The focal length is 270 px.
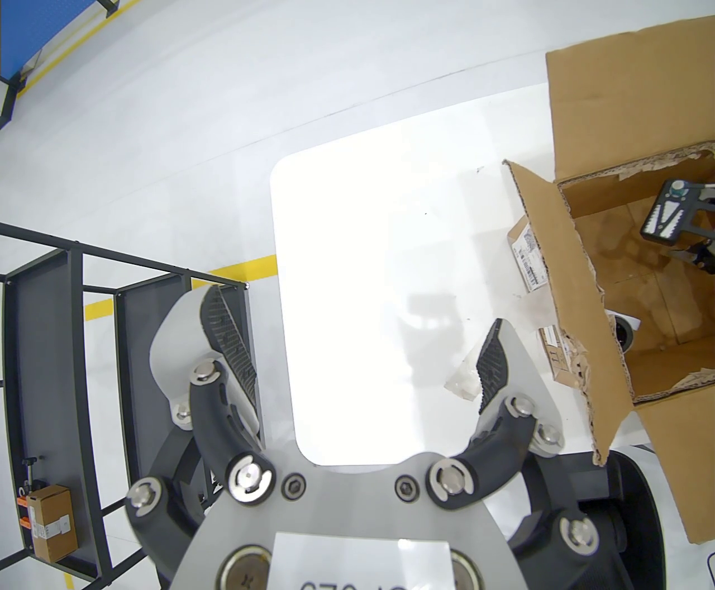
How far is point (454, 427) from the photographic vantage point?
16.13 inches

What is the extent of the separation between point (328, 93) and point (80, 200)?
1.76m

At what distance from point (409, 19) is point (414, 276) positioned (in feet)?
4.96

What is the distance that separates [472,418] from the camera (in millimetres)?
405

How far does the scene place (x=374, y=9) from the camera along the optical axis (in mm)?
1242

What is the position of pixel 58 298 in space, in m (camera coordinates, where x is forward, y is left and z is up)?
(0.615, 0.713, 0.006)

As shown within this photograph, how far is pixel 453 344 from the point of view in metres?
0.42

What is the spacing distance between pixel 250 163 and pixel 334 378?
1.26 m

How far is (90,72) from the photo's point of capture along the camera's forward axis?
5.992 feet

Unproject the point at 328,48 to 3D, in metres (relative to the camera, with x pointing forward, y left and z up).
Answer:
(1.286, 0.095, 1.268)

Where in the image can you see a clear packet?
(465, 385)

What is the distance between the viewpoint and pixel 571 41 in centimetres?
99.3

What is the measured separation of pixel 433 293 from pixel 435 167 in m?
0.22

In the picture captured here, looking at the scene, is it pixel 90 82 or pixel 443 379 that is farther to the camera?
pixel 90 82

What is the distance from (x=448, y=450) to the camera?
1.339 ft

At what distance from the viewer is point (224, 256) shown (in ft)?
4.24

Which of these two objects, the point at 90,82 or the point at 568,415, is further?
the point at 90,82

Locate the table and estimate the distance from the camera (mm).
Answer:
(361, 222), 486 mm

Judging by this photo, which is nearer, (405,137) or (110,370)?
(405,137)
